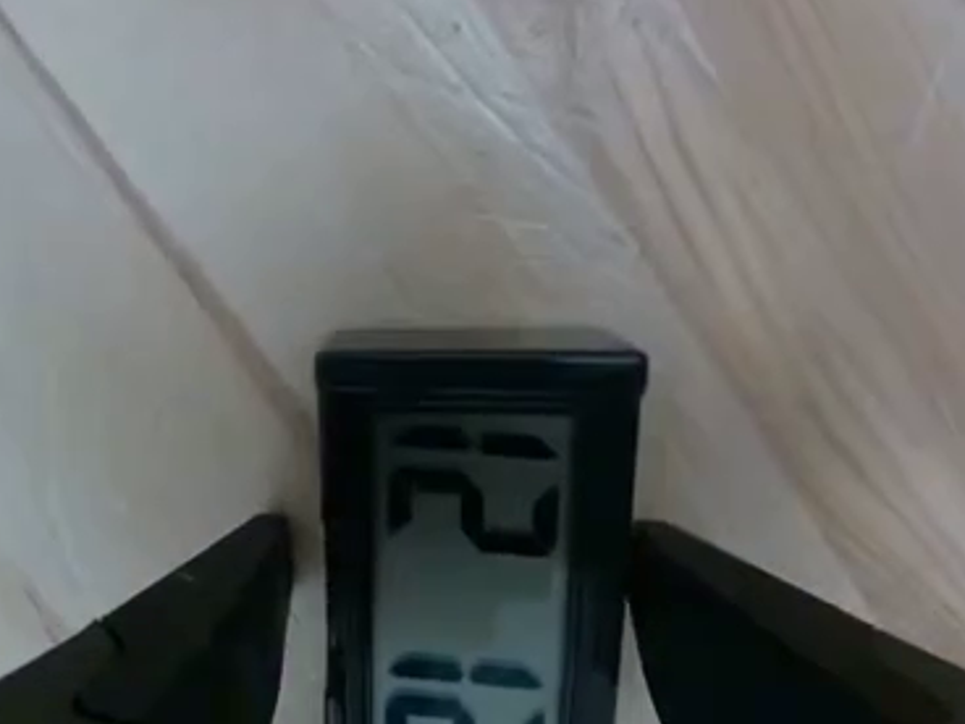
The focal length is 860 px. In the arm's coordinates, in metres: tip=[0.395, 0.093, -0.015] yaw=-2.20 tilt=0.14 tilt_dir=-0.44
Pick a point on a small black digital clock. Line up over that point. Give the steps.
Small black digital clock: at (483, 586)
Where the gripper would land: (462, 556)
Gap right in the picture ~ 0.002 m
Gap up in the picture ~ 0.000 m
Picture right, in the arm's axes = (cos(yaw), sin(yaw)) = (cos(-2.20), sin(-2.20)) = (-0.589, -0.808)
Picture up, in the arm's axes = (-sin(yaw), cos(yaw)) = (0.808, -0.589)
Move = gap right * picture right + gap up * picture up = 0.002 * (-0.589, -0.808) + 0.000 * (0.808, -0.589) = (-0.001, -0.002) m
New position = tip + move = (0.395, 0.093) + (-0.001, -0.002) = (0.394, 0.091) m
Distance to move = sqrt((-0.001)**2 + (-0.002)**2) = 0.002 m
Lined up already (within 0.02 m)? 0.002 < 0.02, so yes
